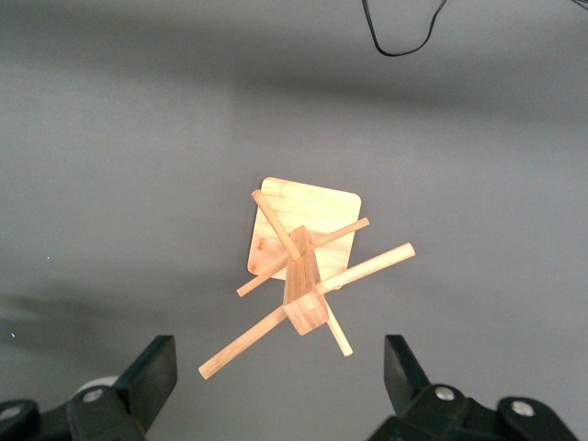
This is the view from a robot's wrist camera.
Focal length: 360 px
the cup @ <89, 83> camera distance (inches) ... not in the image
the point at <553, 220> to the wooden peg rack @ <303, 275> straight line (inches) ... 20.8
